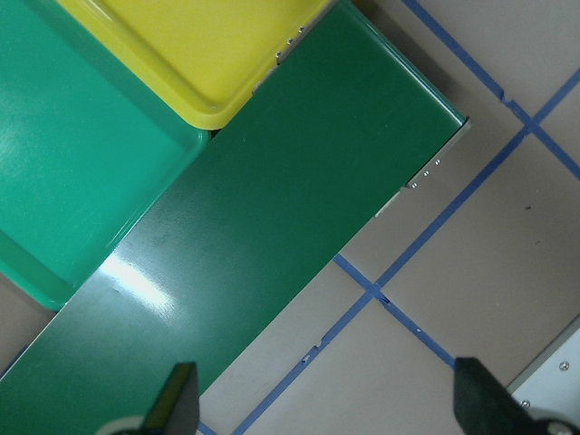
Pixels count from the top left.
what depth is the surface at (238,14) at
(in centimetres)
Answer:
I'd estimate 41.5 cm.
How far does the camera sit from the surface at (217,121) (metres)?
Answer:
0.399 m.
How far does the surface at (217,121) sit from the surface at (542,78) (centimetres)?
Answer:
approx 33.2 cm
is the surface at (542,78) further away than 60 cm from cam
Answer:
nope
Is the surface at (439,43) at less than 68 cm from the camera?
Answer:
yep
